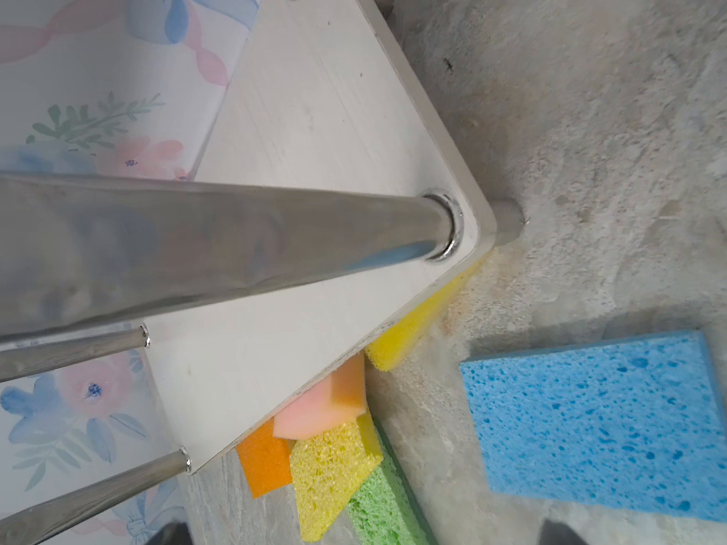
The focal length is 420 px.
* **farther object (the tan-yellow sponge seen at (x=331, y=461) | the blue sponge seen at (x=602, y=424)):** tan-yellow sponge
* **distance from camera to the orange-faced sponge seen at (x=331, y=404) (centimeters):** 29.2
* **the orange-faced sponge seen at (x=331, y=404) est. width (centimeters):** 3.4
